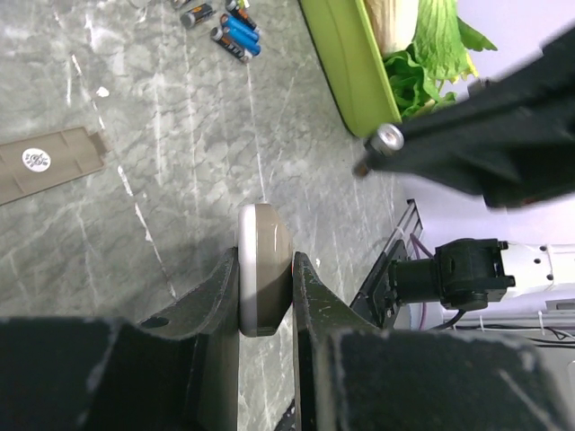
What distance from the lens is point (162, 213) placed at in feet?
0.701

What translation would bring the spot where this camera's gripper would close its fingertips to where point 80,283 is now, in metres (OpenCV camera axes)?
(-0.093, 0.014, 0.017)

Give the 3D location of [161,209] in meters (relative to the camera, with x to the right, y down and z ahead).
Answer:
(-0.076, -0.005, 0.214)

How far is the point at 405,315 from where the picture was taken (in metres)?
0.562

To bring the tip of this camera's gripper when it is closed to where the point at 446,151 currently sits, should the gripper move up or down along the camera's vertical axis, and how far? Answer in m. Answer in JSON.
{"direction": "up", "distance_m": 0.047}

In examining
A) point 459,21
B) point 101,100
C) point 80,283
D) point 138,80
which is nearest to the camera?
point 80,283

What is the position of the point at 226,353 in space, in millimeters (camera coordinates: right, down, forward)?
(-15, 35, 90)

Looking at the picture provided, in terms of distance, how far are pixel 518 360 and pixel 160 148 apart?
0.222 meters

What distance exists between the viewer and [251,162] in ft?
0.984

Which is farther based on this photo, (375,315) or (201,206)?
(375,315)

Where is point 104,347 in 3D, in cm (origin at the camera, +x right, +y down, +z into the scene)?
(-1.9, 1.4, 3.6)

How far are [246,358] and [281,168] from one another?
0.174 metres

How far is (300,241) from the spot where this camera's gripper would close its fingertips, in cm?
19.4

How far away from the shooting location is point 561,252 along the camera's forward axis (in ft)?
1.343

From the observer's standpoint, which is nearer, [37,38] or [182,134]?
[37,38]

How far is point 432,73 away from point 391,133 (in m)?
0.415

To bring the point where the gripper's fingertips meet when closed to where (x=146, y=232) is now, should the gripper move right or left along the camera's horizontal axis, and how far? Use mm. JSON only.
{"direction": "left", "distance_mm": 75}

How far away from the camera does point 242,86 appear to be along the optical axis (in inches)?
12.19

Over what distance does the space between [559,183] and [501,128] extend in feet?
0.163

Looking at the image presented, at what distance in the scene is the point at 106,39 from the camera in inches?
8.02

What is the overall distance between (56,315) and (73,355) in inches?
6.22

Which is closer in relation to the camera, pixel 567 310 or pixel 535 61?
pixel 535 61

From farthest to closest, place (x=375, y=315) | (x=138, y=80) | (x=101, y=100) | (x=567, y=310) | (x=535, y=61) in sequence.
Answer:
(x=567, y=310), (x=375, y=315), (x=138, y=80), (x=101, y=100), (x=535, y=61)

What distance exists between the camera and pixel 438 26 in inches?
18.49

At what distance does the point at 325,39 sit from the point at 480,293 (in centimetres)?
37.2

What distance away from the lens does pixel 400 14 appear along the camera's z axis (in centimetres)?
42.5

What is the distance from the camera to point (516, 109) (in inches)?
5.77
